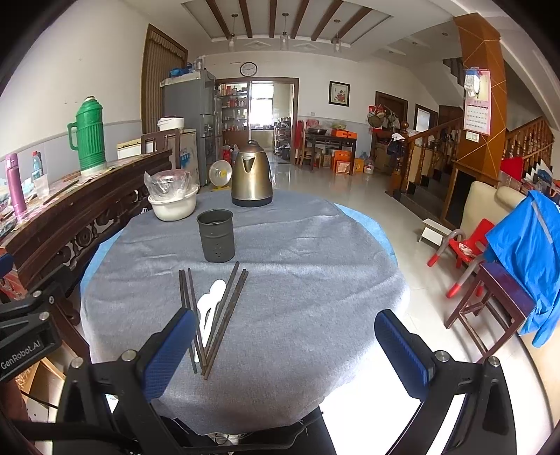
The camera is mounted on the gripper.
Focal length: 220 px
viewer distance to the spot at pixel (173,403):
20.5 cm.
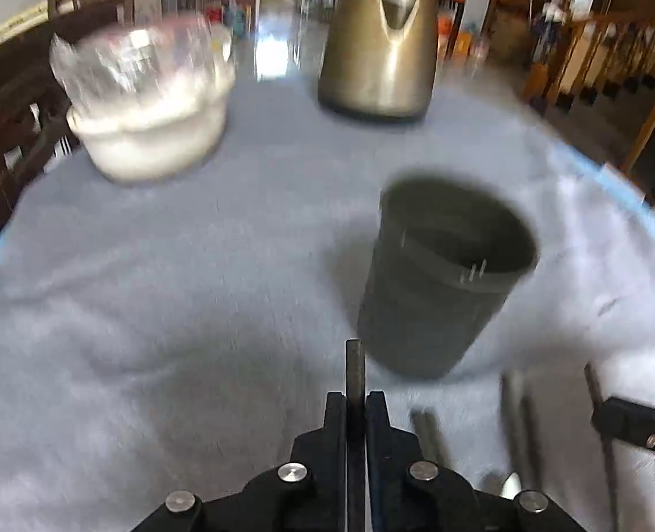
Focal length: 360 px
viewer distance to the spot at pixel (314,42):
310.0 cm.
